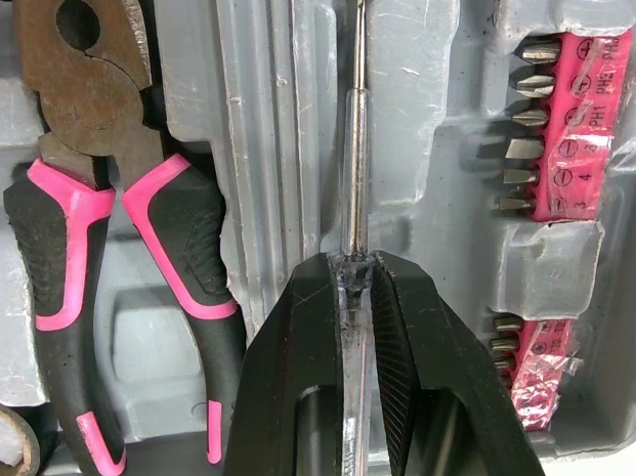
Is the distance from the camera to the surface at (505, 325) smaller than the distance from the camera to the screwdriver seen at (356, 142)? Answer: nope
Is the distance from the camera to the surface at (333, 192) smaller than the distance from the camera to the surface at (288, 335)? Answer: nope
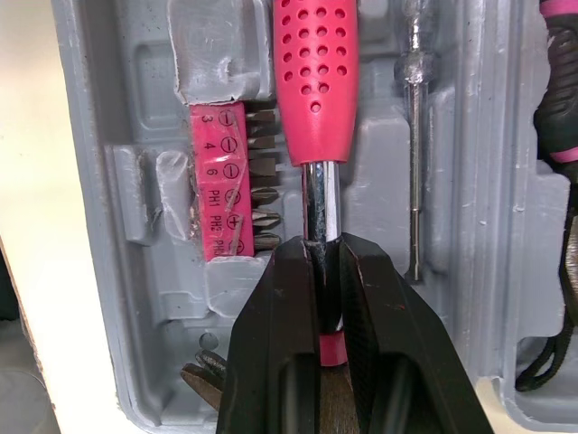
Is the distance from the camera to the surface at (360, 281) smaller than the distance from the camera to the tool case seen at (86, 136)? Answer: yep
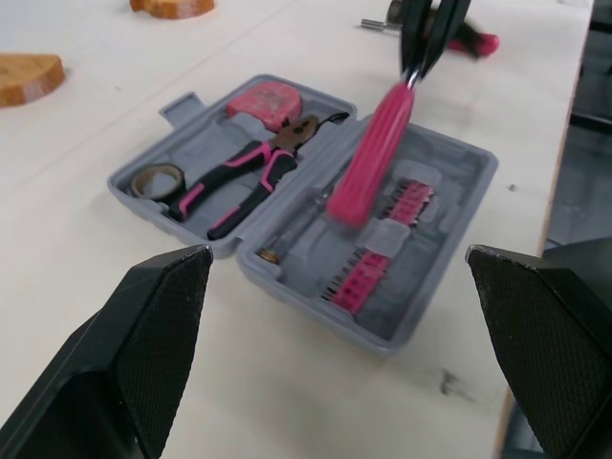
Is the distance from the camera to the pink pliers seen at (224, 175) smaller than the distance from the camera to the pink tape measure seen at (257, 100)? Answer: yep
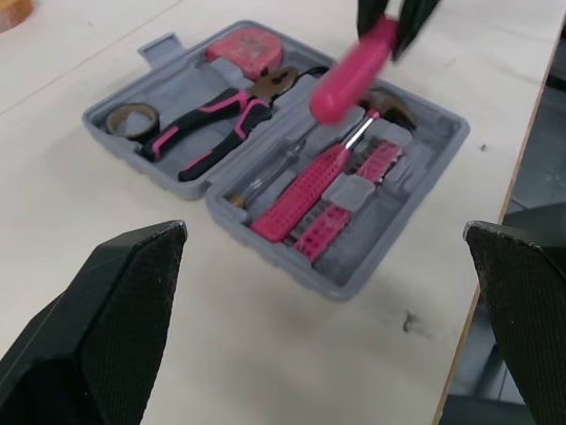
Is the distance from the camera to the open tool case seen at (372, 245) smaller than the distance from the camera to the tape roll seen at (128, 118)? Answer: yep
